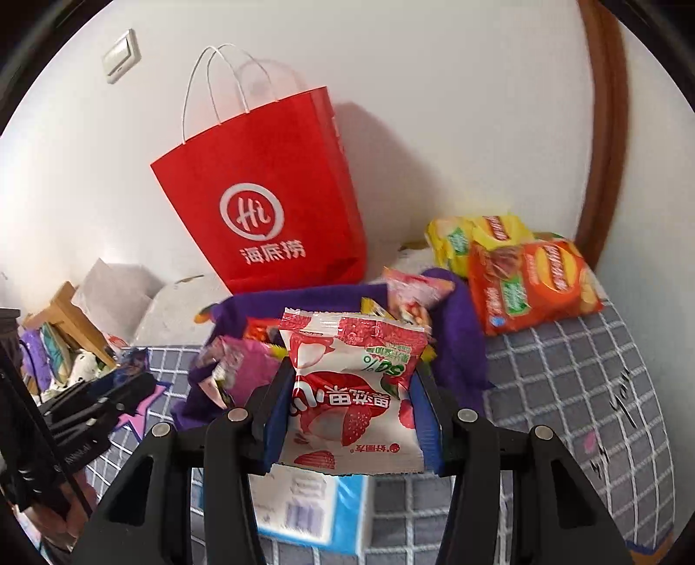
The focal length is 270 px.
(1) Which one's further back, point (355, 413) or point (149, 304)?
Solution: point (149, 304)
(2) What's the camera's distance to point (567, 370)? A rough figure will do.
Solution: 9 in
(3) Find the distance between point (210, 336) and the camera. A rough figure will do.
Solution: 13 in
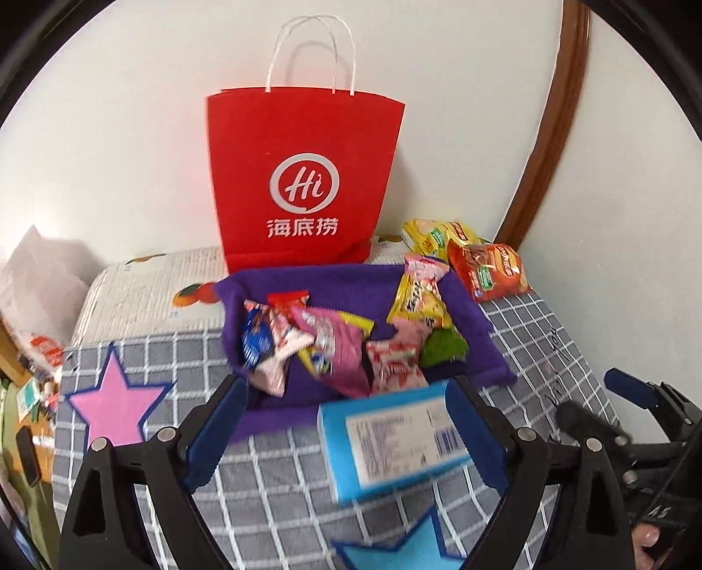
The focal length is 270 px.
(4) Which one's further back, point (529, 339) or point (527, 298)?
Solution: point (527, 298)
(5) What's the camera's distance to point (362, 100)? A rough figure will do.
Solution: 9 in
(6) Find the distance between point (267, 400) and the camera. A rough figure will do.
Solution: 11 in
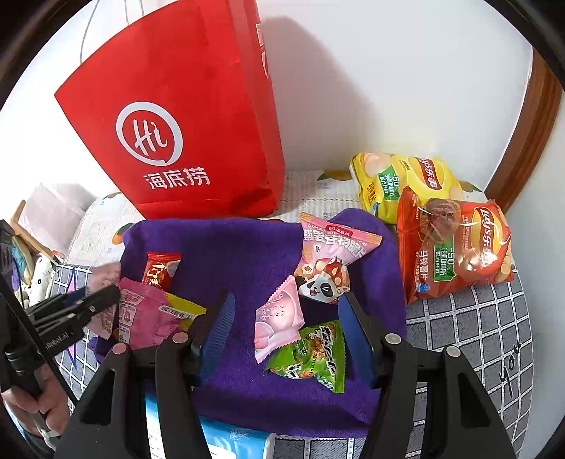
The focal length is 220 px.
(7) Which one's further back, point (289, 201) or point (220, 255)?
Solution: point (289, 201)
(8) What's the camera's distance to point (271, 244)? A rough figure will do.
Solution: 9 in
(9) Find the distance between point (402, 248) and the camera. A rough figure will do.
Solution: 8 in
